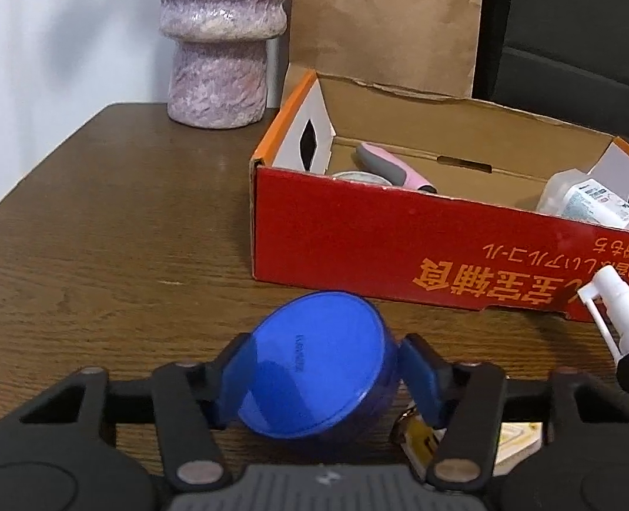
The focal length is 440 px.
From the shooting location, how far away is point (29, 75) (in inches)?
18.51

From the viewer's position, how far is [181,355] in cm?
19.0

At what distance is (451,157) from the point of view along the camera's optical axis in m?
0.41

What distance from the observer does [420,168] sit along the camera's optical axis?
38.9 centimetres

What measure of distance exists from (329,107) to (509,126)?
175 millimetres

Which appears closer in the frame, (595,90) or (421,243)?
(421,243)

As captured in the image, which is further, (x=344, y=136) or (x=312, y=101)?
(x=344, y=136)

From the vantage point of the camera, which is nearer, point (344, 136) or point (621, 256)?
point (621, 256)

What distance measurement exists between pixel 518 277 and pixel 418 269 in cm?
5.5

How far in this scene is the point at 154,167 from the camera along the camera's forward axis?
340 millimetres

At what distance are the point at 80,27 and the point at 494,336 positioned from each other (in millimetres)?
559

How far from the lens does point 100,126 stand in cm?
40.6

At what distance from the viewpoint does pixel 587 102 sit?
39.4cm

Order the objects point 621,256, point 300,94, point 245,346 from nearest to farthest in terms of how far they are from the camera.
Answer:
point 245,346 < point 621,256 < point 300,94

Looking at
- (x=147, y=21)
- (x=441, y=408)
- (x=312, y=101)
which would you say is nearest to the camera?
(x=441, y=408)

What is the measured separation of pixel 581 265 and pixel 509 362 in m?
0.07

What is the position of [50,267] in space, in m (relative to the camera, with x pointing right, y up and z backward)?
(-0.156, -0.009, -0.226)

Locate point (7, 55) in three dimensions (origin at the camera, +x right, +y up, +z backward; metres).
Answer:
(-0.429, 0.268, -0.449)

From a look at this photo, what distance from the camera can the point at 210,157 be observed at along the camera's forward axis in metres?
0.36

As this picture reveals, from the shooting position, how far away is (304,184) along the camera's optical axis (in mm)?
196

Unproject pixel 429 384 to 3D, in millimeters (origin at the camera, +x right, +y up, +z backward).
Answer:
(29, -33, -106)

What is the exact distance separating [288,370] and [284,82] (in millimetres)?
374

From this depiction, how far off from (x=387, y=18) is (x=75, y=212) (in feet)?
1.11
